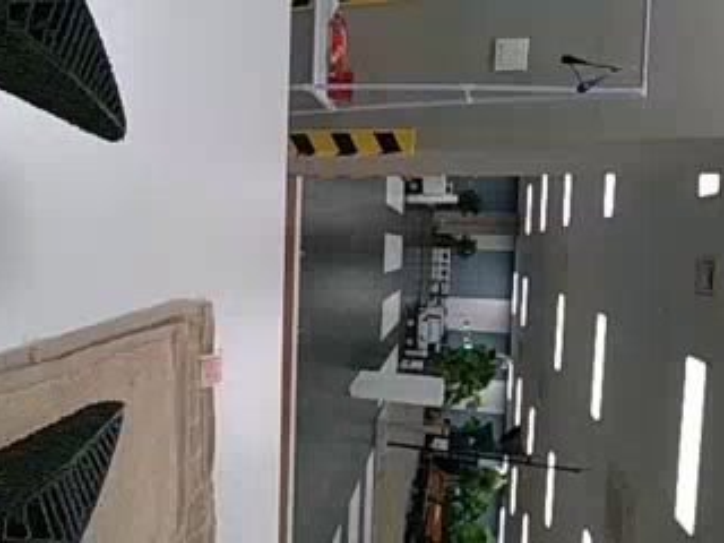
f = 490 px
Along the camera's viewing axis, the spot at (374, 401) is 6.34 meters out.
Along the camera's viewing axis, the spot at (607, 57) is 1.89 meters out.
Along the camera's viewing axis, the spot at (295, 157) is 2.22 meters out.
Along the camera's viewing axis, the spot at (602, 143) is 1.93 meters out.
